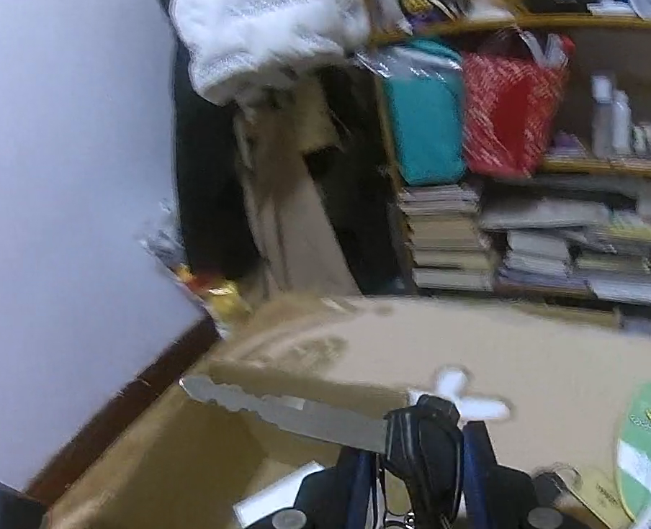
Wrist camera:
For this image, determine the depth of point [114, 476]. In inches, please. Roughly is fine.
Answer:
15 in.
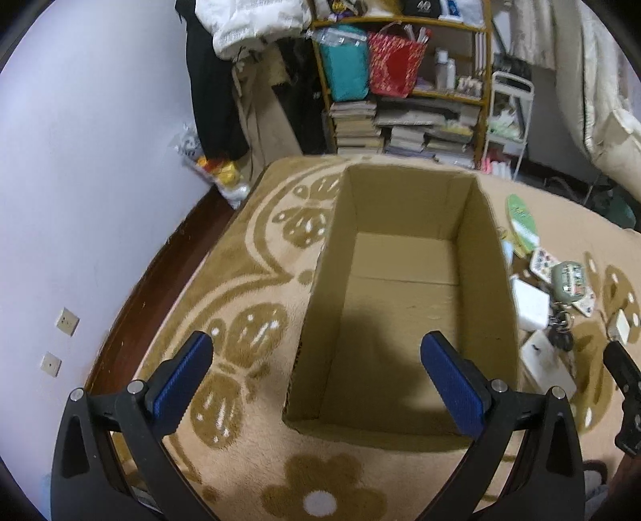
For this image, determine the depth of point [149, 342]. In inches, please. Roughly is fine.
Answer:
32 in.
